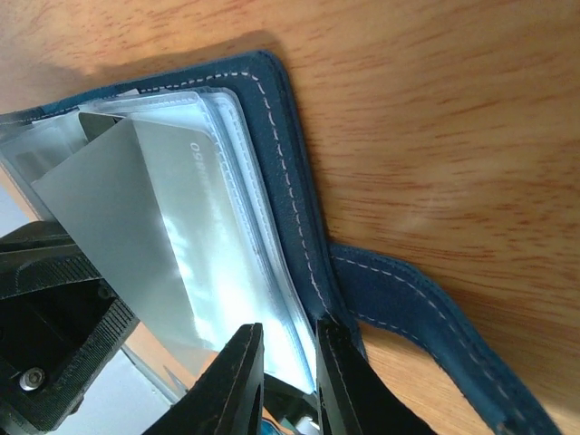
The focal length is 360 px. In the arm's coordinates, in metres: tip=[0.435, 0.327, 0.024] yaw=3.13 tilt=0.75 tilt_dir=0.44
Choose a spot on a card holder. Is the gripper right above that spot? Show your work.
Card holder: at (345, 285)
Going straight down, the gripper lands at: (295, 334)
Gap right in the picture ≈ 0.009 m
Gap up in the picture ≈ 0.023 m
Picture right, in the arm's axes = (cos(yaw), sin(yaw)) = (cos(3.13), sin(3.13)) = (-1.000, 0.012)
Picture up, in the arm's axes = (-sin(yaw), cos(yaw)) = (-0.012, -1.000)
Move = gap right * picture right + gap up * picture up = 0.009 * (-1.000, 0.012) + 0.023 * (-0.012, -1.000) = (-0.009, -0.023) m
Target = tip + move = (0.435, 0.327) + (-0.009, -0.023) = (0.426, 0.304) m
Distance to move = sqrt((-0.009)^2 + (-0.023)^2) = 0.025 m
Lined up (within 0.02 m)? 0.025 >= 0.02, so no
